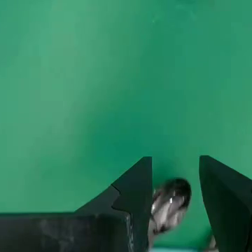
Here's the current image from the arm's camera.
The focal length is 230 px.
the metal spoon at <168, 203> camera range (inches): 6
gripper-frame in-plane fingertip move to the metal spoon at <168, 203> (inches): left by 0, then down by 2
